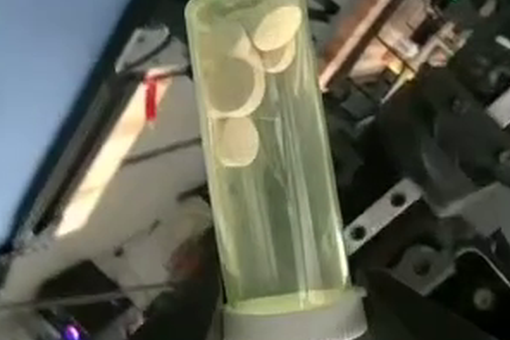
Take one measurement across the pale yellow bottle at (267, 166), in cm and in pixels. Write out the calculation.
Actual size ≈ 2.2 cm
Edge pixels: (206, 174), (331, 159)
Size in the image = √((331 − 206)² + (174 − 159)²) = 126 px
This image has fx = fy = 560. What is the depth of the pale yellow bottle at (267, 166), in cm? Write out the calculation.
Depth = focal length × actual size ÷ size in the image = 560 × 2.2 ÷ 126 = 9.8 cm
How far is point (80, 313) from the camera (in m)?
3.60
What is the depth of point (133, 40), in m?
0.56
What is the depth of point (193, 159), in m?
4.17
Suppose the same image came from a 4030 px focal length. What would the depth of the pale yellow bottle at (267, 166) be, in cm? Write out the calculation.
Depth = focal length × actual size ÷ size in the image = 4030 × 2.2 ÷ 126 = 70.4 cm
